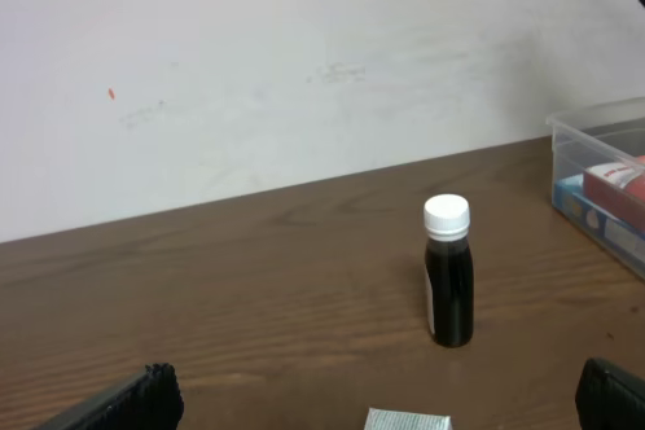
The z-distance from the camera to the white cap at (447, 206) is 10.9 inches.
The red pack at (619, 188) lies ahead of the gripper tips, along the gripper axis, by 10.6 inches.
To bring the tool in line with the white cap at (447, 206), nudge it right.
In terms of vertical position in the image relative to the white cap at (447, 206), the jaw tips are further down.
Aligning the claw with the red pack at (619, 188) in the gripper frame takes 8.5 inches right and 2.0 inches down.
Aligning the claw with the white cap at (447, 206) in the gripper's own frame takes 2.1 inches right and 1.3 inches down.
